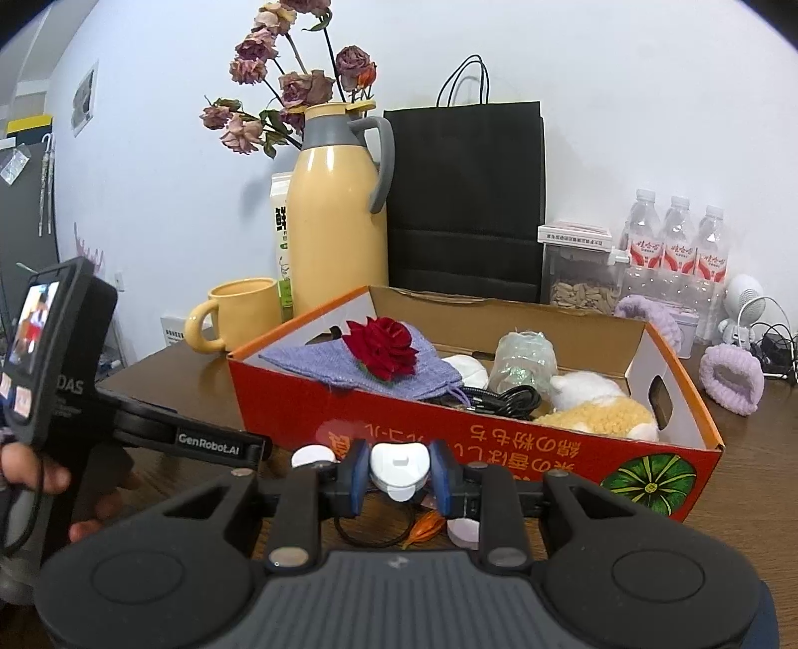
**Question:** If the image's left-right axis were reversed, which side of the plush toy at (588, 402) would the red rose at (380, 345) be on: right or left?
a. right
b. left
**Answer:** a.

**Question:** If the camera image is displayed rotated a half-turn, which side, right or left, would the plush toy be on relative to the red rose at (380, 345)?
a. left
b. right
**Answer:** a.

